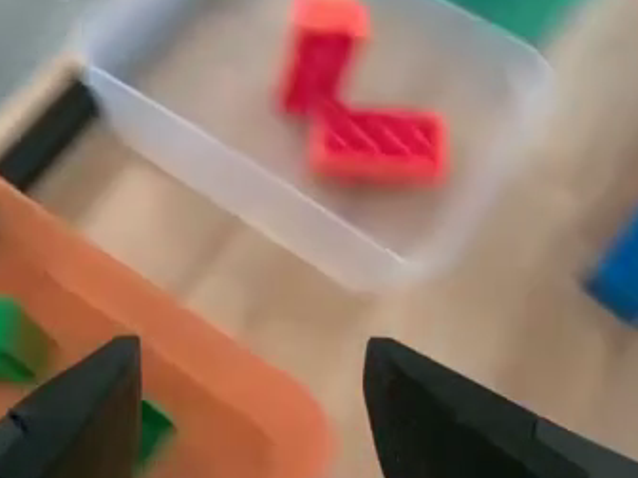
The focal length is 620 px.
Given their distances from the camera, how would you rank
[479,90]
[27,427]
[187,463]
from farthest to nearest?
[479,90], [187,463], [27,427]

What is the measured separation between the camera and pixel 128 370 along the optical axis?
0.086 metres

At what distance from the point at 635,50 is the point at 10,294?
37.1cm

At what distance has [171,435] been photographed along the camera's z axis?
25.1 cm

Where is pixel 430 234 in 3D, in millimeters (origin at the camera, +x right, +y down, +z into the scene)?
(53, -2, 320)

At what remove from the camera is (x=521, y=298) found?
0.317 m

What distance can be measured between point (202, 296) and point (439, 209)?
0.128 metres

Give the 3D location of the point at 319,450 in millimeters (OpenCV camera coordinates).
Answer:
(0, 78, 229)

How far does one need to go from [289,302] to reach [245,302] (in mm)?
21

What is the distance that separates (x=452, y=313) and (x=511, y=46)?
0.168 m

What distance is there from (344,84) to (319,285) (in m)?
0.116

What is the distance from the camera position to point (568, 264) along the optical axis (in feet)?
1.080

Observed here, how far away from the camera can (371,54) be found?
355 mm

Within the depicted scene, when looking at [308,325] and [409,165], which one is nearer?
[308,325]

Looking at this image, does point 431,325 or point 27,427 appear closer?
point 27,427

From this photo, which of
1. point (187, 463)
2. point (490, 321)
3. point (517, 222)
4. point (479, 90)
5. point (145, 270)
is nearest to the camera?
point (187, 463)

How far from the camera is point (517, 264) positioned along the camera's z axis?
324 mm

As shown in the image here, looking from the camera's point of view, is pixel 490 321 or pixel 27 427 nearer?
pixel 27 427

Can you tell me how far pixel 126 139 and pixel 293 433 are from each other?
164mm

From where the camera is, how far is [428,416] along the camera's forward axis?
0.281 ft

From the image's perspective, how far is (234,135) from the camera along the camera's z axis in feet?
1.049

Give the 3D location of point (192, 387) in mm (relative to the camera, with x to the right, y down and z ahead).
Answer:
(-56, 66, 266)

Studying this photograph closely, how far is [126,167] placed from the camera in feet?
0.989
